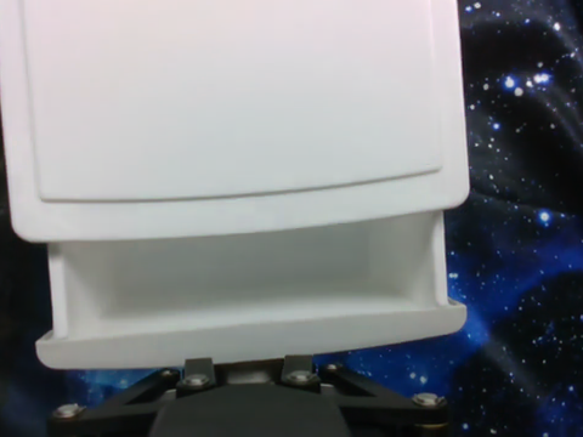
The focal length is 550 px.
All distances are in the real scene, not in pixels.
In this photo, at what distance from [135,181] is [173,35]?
1.92 inches

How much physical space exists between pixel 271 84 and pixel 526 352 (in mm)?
344

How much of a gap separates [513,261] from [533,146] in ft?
0.29

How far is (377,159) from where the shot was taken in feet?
0.61

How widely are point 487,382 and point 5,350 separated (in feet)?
1.16

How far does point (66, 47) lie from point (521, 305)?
14.82 inches

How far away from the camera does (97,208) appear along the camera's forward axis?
173mm

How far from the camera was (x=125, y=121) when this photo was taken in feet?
0.57

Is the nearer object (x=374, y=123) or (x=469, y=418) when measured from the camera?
(x=374, y=123)

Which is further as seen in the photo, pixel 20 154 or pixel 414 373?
pixel 414 373

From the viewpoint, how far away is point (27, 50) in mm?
171

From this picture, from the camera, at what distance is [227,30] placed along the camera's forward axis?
179 millimetres

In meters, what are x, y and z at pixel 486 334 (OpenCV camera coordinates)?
(0.147, 0.088, 0.427)

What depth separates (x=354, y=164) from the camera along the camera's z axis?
186 mm

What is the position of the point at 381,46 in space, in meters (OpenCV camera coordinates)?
(0.030, -0.058, 0.187)

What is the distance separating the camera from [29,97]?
172 mm

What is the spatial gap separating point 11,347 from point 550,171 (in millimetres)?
414

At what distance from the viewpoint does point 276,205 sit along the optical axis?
0.596 ft

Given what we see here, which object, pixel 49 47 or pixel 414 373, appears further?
pixel 414 373

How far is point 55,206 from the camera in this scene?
6.77 inches

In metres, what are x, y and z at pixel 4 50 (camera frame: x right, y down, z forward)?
(-0.092, -0.054, 0.171)
